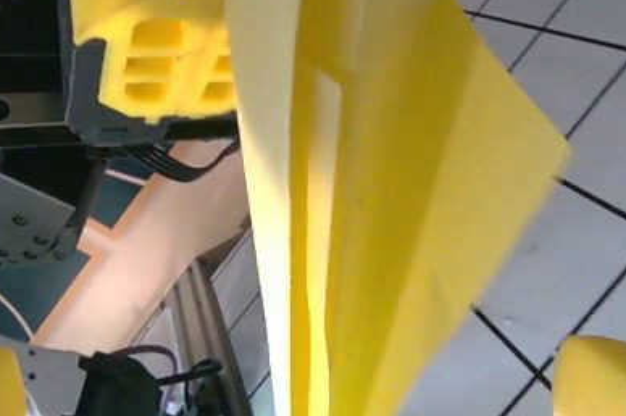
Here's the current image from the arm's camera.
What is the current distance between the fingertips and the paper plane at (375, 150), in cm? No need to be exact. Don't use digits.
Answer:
Four centimetres.
